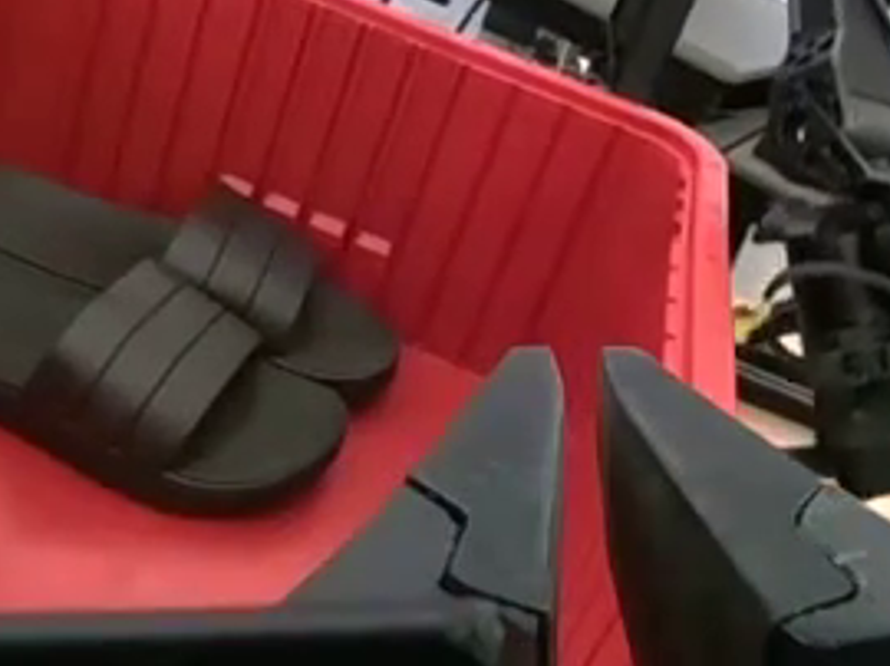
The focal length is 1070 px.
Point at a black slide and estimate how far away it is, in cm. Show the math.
Position in the image: (123, 370)
Edges: (40, 443), (142, 262)
Apparent size = sqrt((142 - 40)^2 + (443 - 262)^2) = 208 px
Actual size: about 10.1 cm
Distance from the camera = focal length * actual size / apparent size = 1070 * 10.1 / 208 = 52.0 cm
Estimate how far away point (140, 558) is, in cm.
47.6
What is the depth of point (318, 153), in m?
0.653
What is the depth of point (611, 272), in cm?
60.6
